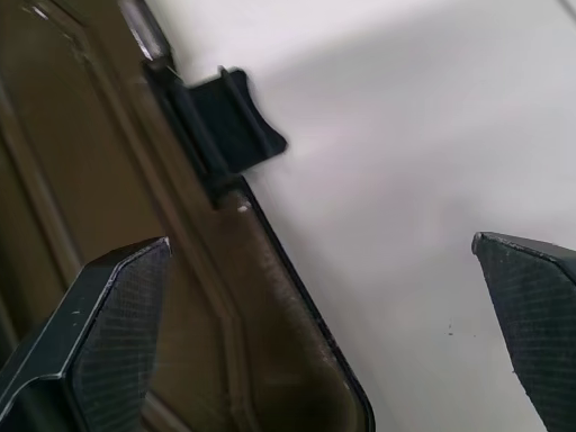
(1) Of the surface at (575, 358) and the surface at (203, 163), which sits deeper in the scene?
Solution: surface at (203, 163)
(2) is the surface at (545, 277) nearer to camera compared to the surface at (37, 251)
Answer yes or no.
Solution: yes
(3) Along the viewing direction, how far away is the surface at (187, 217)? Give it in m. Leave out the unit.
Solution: 0.134
